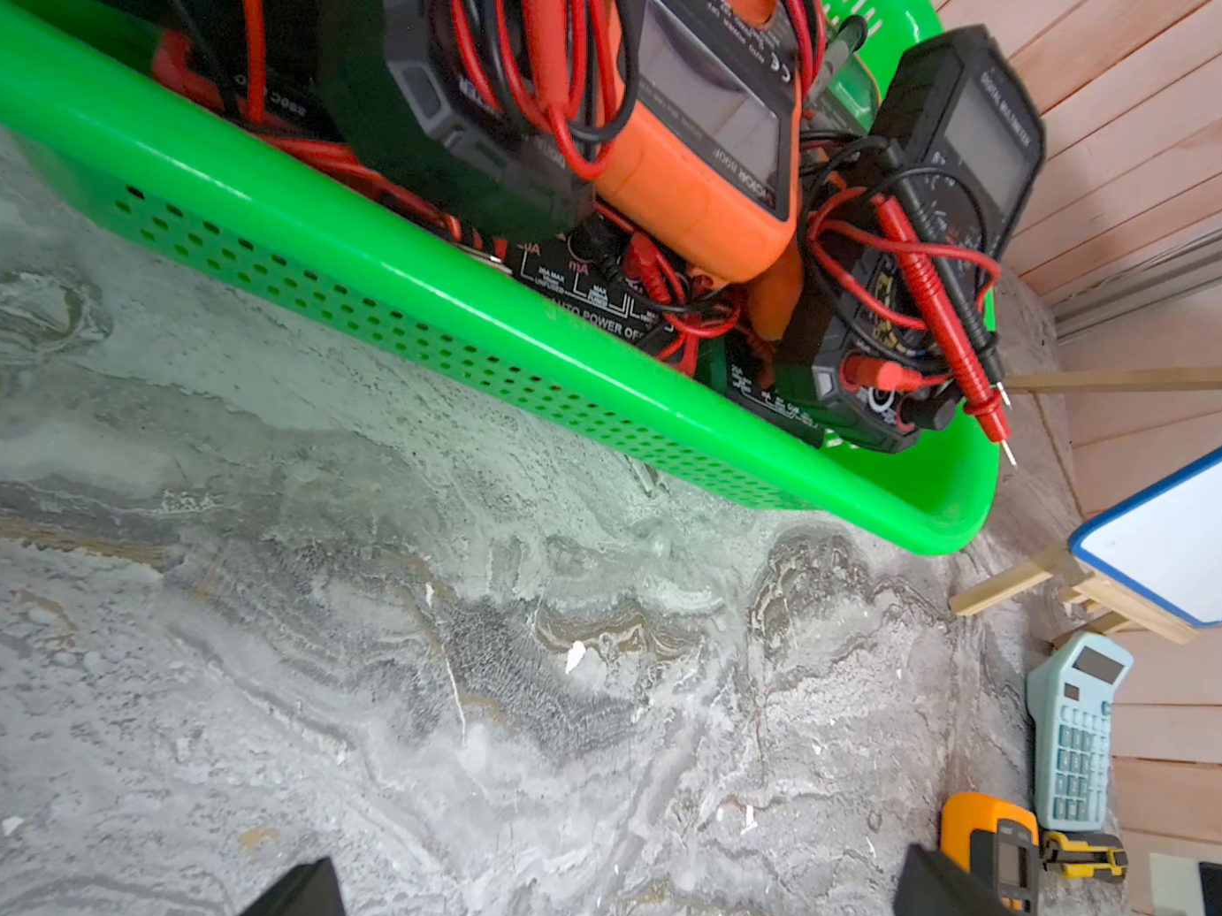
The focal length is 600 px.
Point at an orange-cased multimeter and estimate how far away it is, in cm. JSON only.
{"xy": [990, 830], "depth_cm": 35.5}
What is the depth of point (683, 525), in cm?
27.6
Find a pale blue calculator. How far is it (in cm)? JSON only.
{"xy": [1073, 683], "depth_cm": 46.4}
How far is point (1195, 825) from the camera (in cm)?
55.4
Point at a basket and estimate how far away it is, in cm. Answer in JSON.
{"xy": [153, 167], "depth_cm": 9.2}
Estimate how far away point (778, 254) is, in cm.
19.2
